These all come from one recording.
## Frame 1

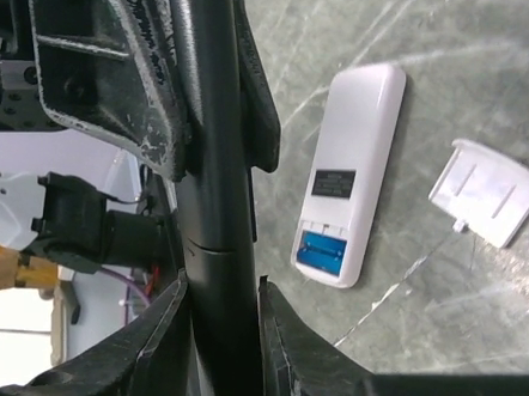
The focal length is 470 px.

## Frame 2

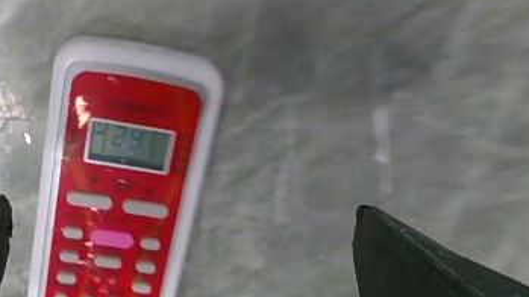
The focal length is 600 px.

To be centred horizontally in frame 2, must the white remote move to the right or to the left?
right
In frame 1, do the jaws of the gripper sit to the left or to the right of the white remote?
left
